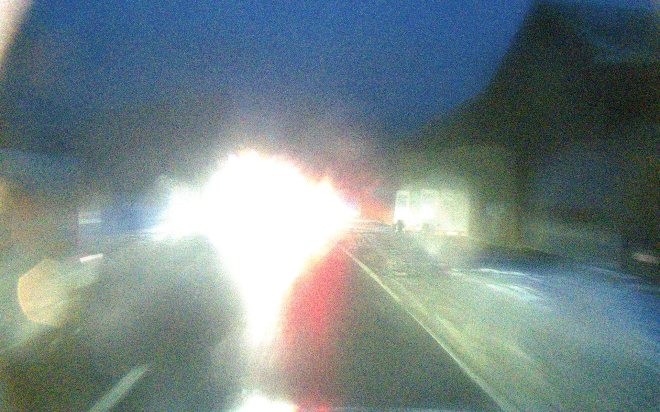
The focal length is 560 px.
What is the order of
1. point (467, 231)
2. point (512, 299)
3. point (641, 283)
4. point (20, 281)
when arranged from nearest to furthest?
point (20, 281) < point (512, 299) < point (641, 283) < point (467, 231)

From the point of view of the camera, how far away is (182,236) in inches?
928

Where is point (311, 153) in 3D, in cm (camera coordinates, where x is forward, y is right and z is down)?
(5297, -228, -447)

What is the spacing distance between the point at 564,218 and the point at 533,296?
13180 millimetres

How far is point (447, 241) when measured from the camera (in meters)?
25.9

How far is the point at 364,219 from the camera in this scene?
49.2m

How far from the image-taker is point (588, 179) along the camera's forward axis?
749 inches

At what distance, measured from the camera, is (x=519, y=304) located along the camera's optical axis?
317 inches

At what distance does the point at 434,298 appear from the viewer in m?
8.63

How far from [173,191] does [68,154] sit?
159 feet

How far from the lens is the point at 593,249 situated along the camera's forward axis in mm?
18661

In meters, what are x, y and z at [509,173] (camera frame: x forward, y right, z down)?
(23.34, 7.32, -1.18)

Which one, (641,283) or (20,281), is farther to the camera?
(641,283)

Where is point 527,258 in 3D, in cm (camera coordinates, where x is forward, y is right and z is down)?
(1858, 643, 177)

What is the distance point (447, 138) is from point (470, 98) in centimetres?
494

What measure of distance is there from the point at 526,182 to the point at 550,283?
1338 centimetres

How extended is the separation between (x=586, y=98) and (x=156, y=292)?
15153 millimetres

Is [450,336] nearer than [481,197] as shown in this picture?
Yes

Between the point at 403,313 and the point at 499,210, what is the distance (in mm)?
17705

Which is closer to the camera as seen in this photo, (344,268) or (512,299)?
(512,299)

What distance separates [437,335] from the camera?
652 cm

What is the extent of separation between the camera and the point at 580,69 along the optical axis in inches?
732

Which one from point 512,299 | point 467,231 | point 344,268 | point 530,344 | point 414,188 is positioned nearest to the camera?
point 530,344
